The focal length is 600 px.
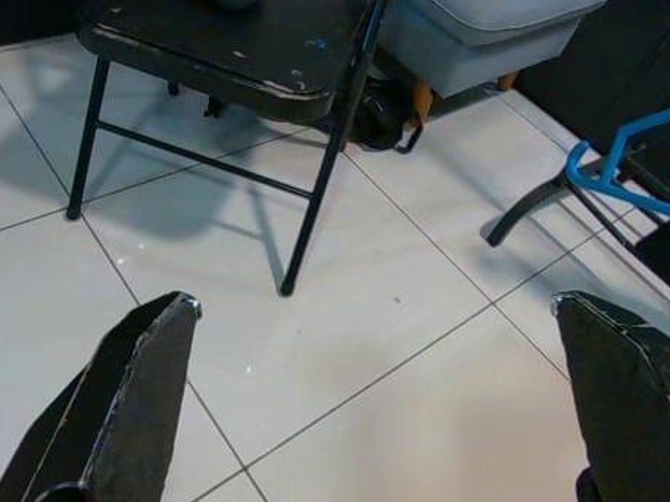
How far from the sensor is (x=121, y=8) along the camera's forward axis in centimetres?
80.3

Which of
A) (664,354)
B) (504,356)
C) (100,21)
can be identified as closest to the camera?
(664,354)

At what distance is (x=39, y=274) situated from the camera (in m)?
0.95

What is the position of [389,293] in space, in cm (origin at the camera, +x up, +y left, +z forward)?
(-7.8, -9.9, 110.0)

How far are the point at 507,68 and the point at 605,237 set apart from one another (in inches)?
17.45

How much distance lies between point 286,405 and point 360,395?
0.12 metres

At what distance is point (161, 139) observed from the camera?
1202 mm

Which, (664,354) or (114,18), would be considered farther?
(114,18)

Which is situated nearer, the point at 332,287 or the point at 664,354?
the point at 664,354

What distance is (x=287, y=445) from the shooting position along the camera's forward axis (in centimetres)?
88.7

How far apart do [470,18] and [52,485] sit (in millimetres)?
1199

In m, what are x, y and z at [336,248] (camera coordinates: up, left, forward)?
(0.006, -0.002, 1.137)

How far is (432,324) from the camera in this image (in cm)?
107.9

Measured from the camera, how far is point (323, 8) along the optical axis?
937 millimetres

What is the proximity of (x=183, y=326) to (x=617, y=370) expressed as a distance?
7.1cm

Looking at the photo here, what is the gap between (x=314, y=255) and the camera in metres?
1.11

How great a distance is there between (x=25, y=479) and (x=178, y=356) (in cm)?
3.6

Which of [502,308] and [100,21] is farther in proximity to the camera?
[502,308]

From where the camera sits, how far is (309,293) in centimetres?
105.7

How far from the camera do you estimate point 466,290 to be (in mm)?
1147

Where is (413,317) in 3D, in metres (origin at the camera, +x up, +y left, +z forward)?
(-0.119, -0.139, 1.079)

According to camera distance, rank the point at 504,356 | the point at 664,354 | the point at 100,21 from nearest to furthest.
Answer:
the point at 664,354
the point at 100,21
the point at 504,356

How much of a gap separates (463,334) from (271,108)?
21.60 inches
